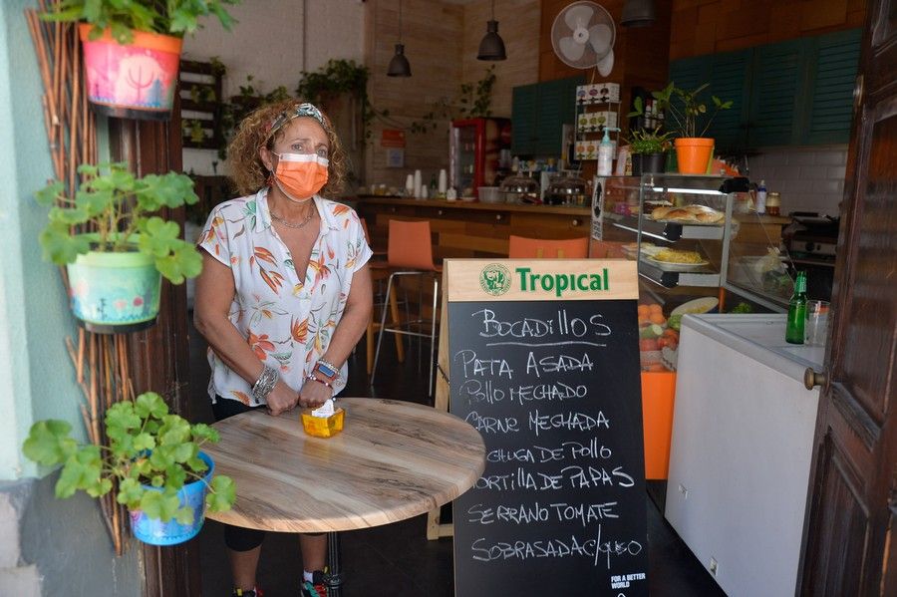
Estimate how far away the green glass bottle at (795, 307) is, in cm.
223.0
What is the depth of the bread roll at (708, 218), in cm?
283.8
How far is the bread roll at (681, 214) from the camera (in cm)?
288.1
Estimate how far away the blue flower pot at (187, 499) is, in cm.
106.4
